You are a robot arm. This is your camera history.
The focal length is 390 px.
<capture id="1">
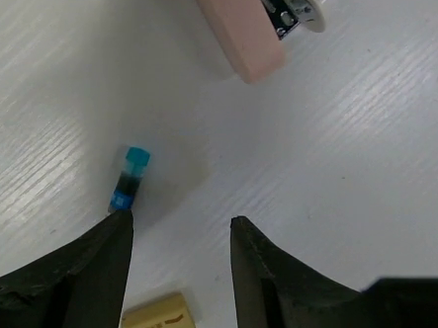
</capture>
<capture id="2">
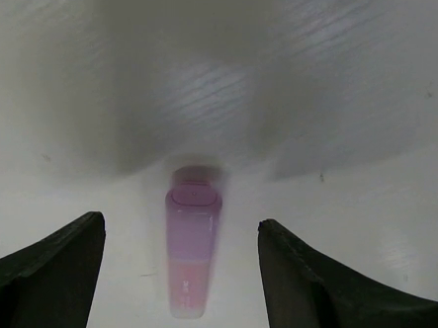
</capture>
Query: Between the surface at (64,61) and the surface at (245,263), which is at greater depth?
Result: the surface at (245,263)
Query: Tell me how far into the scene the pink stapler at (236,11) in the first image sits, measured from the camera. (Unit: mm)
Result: 139 mm
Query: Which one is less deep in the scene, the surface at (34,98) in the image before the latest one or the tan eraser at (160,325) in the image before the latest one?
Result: the surface at (34,98) in the image before the latest one
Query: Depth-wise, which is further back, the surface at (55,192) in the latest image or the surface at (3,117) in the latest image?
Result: the surface at (55,192) in the latest image
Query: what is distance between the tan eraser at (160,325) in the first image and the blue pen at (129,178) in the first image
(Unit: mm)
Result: 72 mm
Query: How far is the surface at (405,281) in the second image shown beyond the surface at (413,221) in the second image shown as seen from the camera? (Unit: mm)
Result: 44 mm
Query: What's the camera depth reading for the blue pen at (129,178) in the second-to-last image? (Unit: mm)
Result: 165 mm
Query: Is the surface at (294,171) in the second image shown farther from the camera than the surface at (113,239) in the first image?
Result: yep
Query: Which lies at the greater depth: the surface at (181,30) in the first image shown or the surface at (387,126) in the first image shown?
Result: the surface at (387,126) in the first image shown
